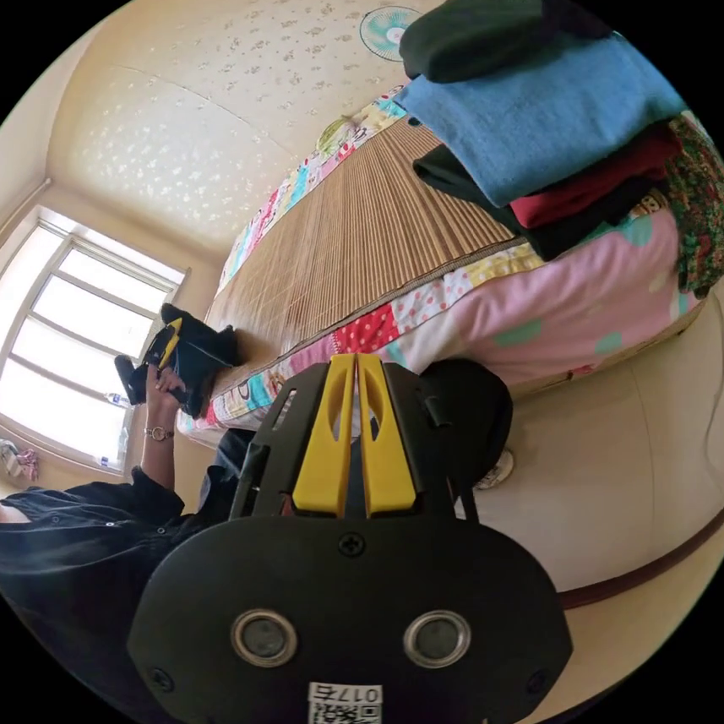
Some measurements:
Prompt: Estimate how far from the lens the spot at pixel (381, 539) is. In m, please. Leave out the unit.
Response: 0.045

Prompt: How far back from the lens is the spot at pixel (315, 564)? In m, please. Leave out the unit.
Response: 0.040

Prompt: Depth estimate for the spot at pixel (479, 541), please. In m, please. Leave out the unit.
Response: 0.043

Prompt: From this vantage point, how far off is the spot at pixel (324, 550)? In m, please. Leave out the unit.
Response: 0.043

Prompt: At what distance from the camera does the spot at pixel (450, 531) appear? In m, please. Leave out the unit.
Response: 0.046

